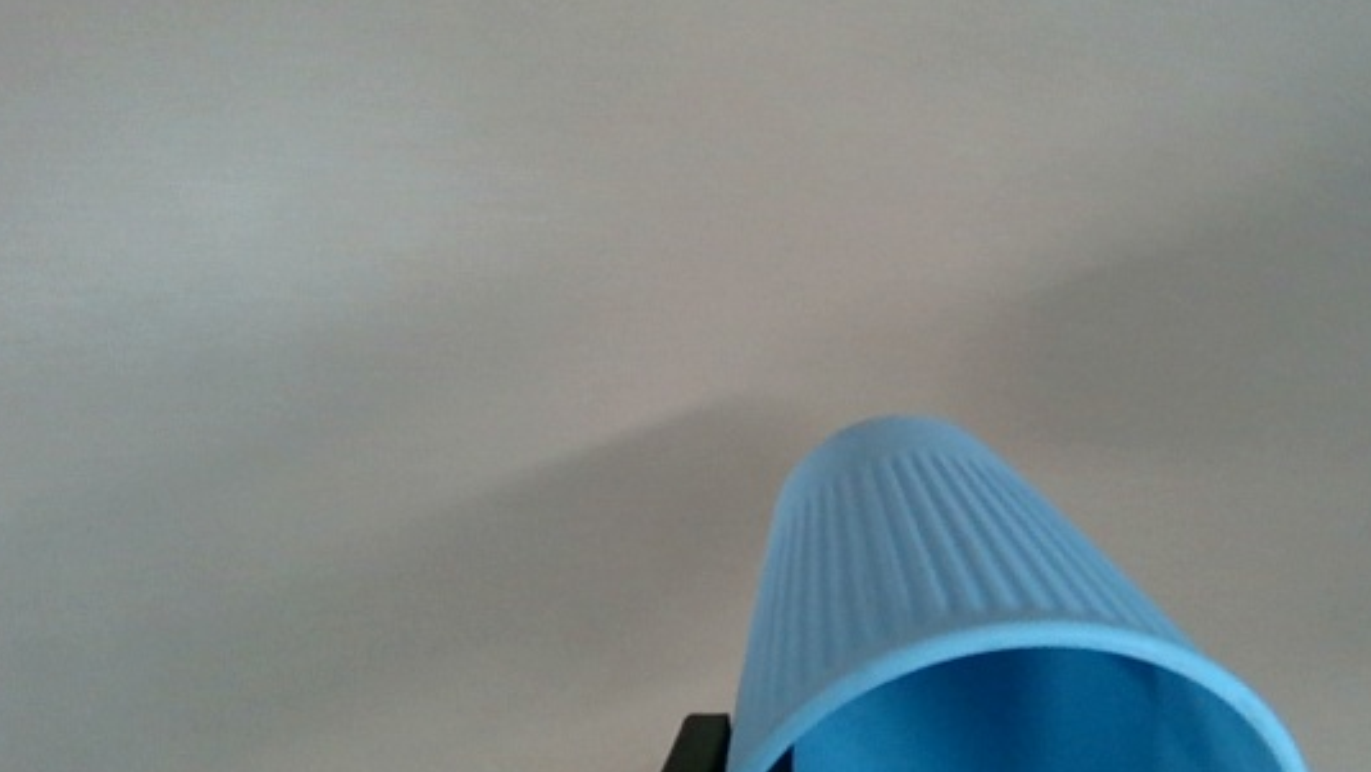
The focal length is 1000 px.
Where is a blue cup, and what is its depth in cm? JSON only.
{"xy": [975, 688], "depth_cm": 22.7}
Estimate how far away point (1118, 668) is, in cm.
19.4
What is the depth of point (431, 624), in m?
0.338
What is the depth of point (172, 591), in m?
0.330
